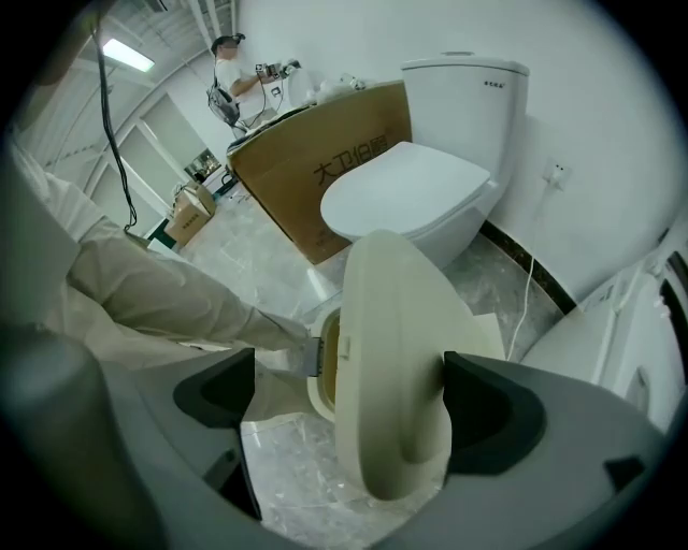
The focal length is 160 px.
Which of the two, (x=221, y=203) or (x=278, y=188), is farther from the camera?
(x=221, y=203)

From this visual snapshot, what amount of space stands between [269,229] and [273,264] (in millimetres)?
385

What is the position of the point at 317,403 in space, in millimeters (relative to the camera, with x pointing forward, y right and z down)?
(209, -43, 201)

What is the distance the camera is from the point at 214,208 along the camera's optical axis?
6.776ft

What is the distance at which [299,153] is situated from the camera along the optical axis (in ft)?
1.463

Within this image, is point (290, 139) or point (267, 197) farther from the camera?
point (267, 197)

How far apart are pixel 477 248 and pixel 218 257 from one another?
6.291 feet

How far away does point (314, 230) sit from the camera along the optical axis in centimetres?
68.0

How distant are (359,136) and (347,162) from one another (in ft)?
0.345

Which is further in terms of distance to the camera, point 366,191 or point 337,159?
point 337,159

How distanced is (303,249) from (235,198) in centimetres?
201.9

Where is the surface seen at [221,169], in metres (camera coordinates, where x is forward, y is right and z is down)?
(2.361, -2.387, -2.019)

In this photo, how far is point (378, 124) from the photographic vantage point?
1.534 ft

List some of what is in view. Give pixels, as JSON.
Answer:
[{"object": "lid", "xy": [392, 356]}]

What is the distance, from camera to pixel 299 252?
0.935 meters

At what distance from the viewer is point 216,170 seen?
2.352 metres

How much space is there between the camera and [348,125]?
43.9 cm

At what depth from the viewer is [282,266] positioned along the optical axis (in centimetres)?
93.0
